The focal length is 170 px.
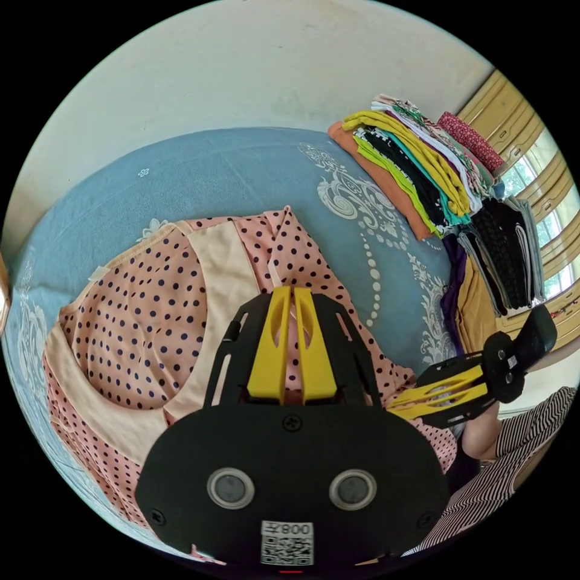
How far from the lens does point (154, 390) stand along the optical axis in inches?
5.19

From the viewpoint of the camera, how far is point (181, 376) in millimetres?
150

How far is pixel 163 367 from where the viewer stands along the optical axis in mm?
143

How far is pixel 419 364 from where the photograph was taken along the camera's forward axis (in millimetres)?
253

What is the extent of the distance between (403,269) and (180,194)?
44.7cm

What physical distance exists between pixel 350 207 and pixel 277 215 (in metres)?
0.196

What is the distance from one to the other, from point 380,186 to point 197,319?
55.0 cm

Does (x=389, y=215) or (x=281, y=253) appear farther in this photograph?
(x=389, y=215)

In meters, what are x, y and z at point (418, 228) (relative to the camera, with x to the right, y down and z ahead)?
(0.338, -0.180, 0.356)

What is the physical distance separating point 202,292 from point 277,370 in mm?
155

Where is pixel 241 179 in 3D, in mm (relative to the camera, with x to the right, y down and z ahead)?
(-92, -211, 258)

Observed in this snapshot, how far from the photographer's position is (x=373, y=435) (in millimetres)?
41

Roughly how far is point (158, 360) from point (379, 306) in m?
0.321

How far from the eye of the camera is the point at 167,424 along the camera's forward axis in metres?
0.122

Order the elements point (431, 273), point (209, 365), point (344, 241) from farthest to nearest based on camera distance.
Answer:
point (431, 273), point (344, 241), point (209, 365)

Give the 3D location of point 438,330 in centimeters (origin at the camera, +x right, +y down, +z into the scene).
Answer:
(33.6, 8.0, 29.8)

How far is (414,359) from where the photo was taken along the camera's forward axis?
252 millimetres

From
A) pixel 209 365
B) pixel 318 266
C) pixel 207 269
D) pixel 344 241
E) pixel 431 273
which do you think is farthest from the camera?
pixel 431 273

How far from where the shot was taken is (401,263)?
31.7 cm

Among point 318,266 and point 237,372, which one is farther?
point 318,266

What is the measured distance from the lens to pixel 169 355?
149 millimetres

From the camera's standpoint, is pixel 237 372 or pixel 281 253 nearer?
pixel 237 372

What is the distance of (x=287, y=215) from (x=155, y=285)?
195 mm
